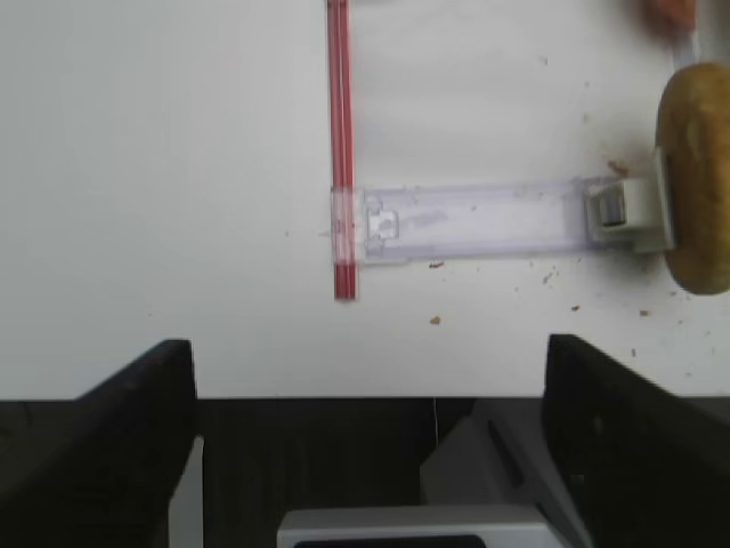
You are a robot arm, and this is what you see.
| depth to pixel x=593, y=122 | 10.6 inches. |
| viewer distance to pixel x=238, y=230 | 11.0 inches. |
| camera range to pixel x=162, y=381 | 4.0 inches. |
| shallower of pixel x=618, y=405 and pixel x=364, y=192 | Pixel x=618, y=405. |
